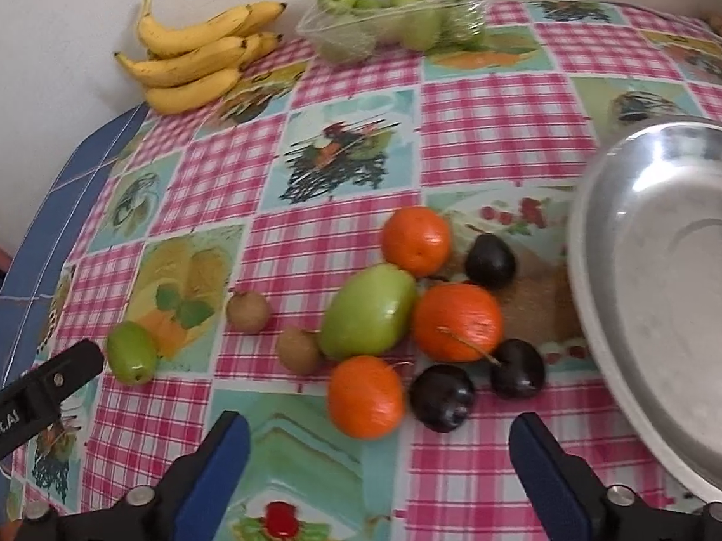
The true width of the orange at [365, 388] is 3.3 centimetres.
